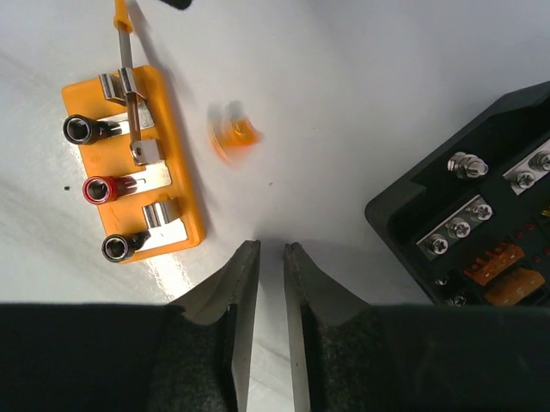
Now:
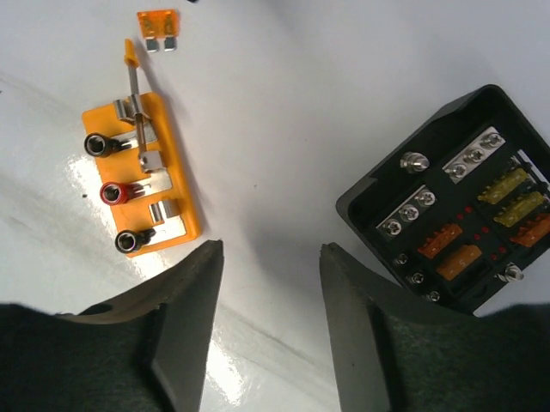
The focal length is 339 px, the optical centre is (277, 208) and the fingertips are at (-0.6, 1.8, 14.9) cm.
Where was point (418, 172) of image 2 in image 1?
[471, 178]
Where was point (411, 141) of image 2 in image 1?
[463, 138]
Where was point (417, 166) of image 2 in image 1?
[471, 172]
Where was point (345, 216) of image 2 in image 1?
[380, 229]
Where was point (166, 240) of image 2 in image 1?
[163, 245]
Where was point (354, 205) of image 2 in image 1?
[395, 217]
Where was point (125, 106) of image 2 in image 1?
[115, 82]
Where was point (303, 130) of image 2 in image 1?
[330, 120]
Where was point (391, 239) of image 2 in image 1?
[434, 258]
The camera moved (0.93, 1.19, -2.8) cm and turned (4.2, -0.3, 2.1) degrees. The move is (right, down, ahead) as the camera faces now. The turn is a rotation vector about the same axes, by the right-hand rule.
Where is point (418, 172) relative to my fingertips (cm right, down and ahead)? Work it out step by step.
Match in image 1: (471, 178)
Lens distortion: small
Corrected for the turn = (471, 178) rotated by (-4.2, 0.3, -2.1) degrees = (472, 196)
Parallax in x = 472 − 418 = 54 px
Pixels from centre = 472 − 277 = 195 px
Depth = (focal length × move right − pixels from centre × move ahead) ÷ parallax = (339 × 0.93 − 195 × (-2.8)) ÷ 54 = (315.27 − (-546)) ÷ 54 = 861.27 ÷ 54 = 15.9 cm
Right of the camera = (x − centre x) × depth ÷ focal length = (418 − 277) × 15.9 ÷ 339 = 6.6 cm
Down from the camera = (y − centre y) × depth ÷ focal length = (172 − 208) × 15.9 ÷ 339 = -1.7 cm
From the fingertips = (right, down, depth) − fingertips = (6.6, -1.7, 15.9) − (-0.6, 1.8, 14.9) = (7.2, -3.5, 1.0) cm
Between the fingers? no
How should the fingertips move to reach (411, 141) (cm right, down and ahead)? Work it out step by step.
Match in image 1: (463, 138)
Lens distortion: small
Corrected for the turn = (463, 138) rotated by (-4.2, 0.3, -2.1) degrees = (461, 157)
Parallax in x = 461 − 411 = 50 px
Pixels from centre = 461 − 277 = 184 px
Depth = (focal length × move right − pixels from centre × move ahead) ÷ parallax = (339 × 0.93 − 184 × (-2.8)) ÷ 50 = (315.27 − (-515.2)) ÷ 50 = 830.47 ÷ 50 = 16.6 cm
Right of the camera = (x − centre x) × depth ÷ focal length = (411 − 277) × 16.6 ÷ 339 = 6.6 cm
Down from the camera = (y − centre y) × depth ÷ focal length = (141 − 208) × 16.6 ÷ 339 = -3.3 cm
From the fingertips = (right, down, depth) − fingertips = (6.6, -3.3, 16.6) − (-0.6, 1.8, 14.9) = (7.2, -5.1, 1.7) cm
Between the fingers? no
